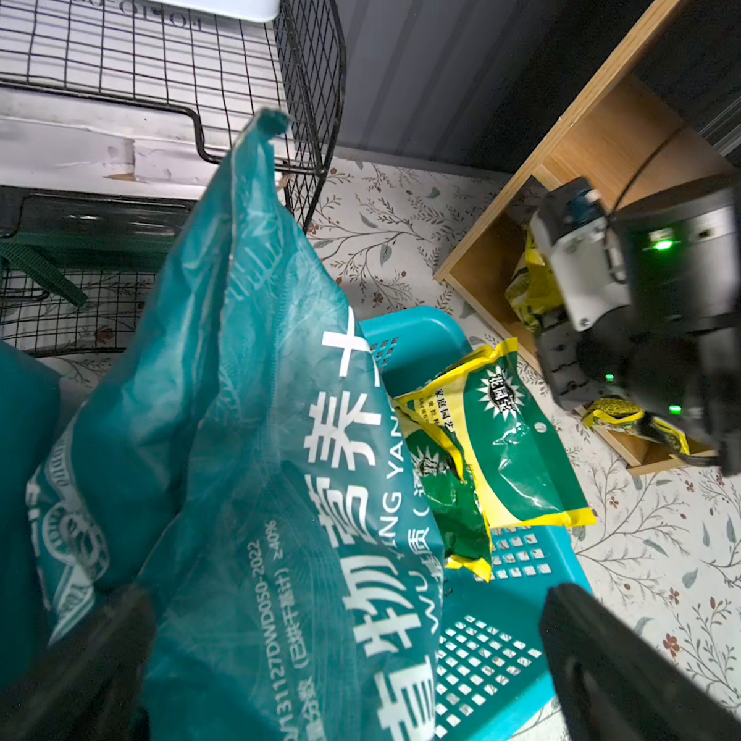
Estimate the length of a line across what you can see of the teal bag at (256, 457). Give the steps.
Actual size ≈ 12.1 cm
Edges: (34, 539), (391, 408)
Apparent size = √((391 − 34)² + (539 − 408)²) = 380 px
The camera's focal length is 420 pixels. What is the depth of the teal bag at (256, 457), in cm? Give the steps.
Depth = focal length × actual size / apparent size = 420 × 12.1 / 380 = 13.4 cm
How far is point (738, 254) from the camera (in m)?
0.181
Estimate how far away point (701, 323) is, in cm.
19.7
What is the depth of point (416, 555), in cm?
16.6
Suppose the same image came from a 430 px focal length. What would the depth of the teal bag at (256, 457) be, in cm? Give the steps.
Depth = focal length × actual size / apparent size = 430 × 12.1 / 380 = 13.7 cm
